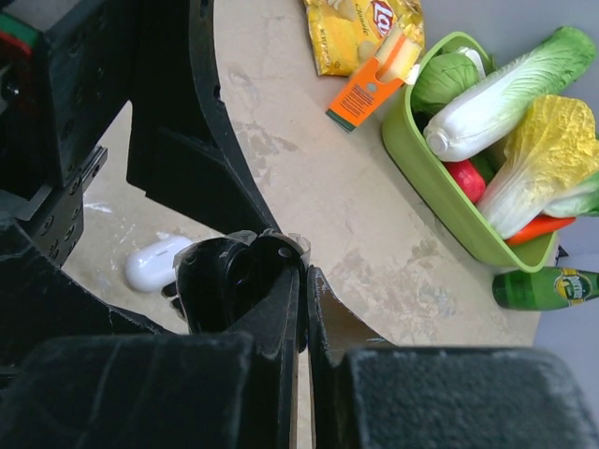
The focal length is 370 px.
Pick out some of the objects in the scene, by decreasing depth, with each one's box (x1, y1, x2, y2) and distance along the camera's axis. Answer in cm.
orange carrot: [505, 215, 576, 246], 56.5 cm
green glass bottle: [492, 268, 599, 311], 53.5 cm
yellow chip bag: [304, 0, 424, 76], 51.8 cm
red radish: [443, 160, 486, 204], 51.2 cm
green cabbage: [411, 51, 479, 116], 50.6 cm
green plastic basket: [382, 32, 556, 273], 50.0 cm
green cabbage: [423, 26, 596, 162], 45.1 cm
orange box: [327, 27, 421, 132], 43.7 cm
white mouse: [124, 236, 193, 293], 32.7 cm

